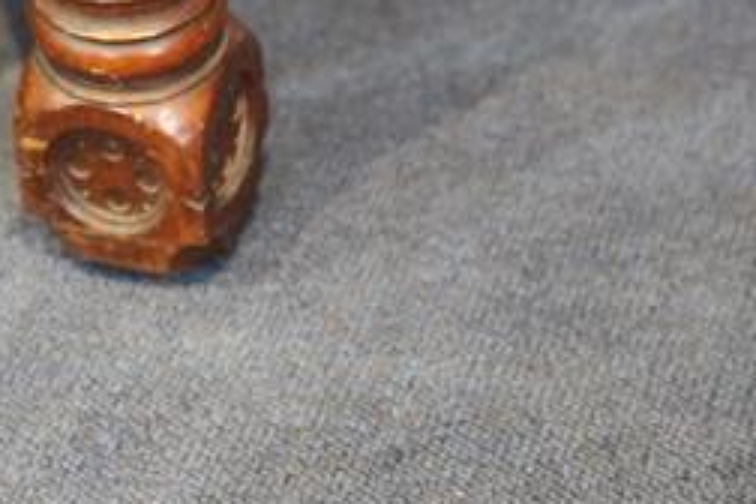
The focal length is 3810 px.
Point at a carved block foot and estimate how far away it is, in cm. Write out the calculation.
Location: (145, 160)
Edge pixels: (25, 184), (262, 133)
Apparent size = √((262 - 25)² + (184 - 133)²) = 242 px
True size ≈ 6.2 cm
Depth = focal length · true size / apparent size = 3810 · 6.2 / 242 = 97.6 cm
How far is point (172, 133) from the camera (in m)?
0.95
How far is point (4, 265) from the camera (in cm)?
101.8
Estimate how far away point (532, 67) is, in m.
1.06
